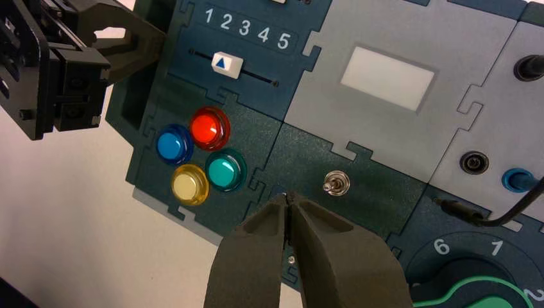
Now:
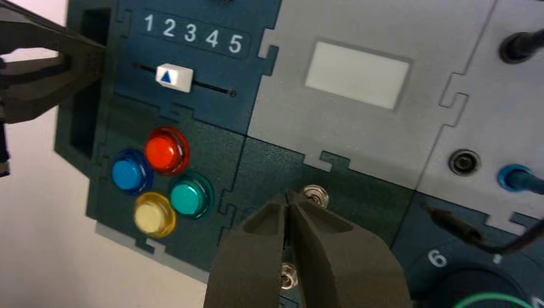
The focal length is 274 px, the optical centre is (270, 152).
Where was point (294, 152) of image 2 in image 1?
[324, 140]
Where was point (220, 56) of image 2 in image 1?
[268, 51]
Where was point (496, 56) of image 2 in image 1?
[511, 73]
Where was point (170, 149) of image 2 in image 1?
[213, 127]
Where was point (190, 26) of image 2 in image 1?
[245, 22]
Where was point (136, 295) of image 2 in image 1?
[150, 266]
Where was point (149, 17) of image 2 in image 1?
[210, 11]
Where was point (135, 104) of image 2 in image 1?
[186, 85]
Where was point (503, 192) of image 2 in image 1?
[505, 192]
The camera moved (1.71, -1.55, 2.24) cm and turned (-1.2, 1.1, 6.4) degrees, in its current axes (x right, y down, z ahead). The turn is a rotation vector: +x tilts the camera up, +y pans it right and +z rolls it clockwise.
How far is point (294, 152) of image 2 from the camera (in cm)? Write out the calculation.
Same point in image 1: (324, 140)
Lens distortion: small
Corrected for the turn = (324, 140) rotated by (1.2, -1.1, -6.4) degrees = (317, 129)
Parallax in x = 317 - 294 = 23 px
Pixels from centre = 317 - 270 = 47 px
Depth = (focal length * move right - pixels from centre * move ahead) / parallax = (274 * 1.71 - 47 * 2.24) / 23 = (468.54 - 105.28) / 23 = 363.26 / 23 = 15.8 cm
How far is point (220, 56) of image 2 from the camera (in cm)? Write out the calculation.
Same point in image 1: (268, 51)
Lens distortion: small
Corrected for the turn = (268, 51) rotated by (1.2, -1.1, -6.4) degrees = (251, 46)
Parallax in x = 251 - 220 = 31 px
Pixels from centre = 251 - 270 = -19 px
Depth = (focal length * move right - pixels from centre * move ahead) / parallax = (274 * 1.71 - (-19) * 2.24) / 31 = (468.54 - (-42.56)) / 31 = 511.1 / 31 = 16.5 cm
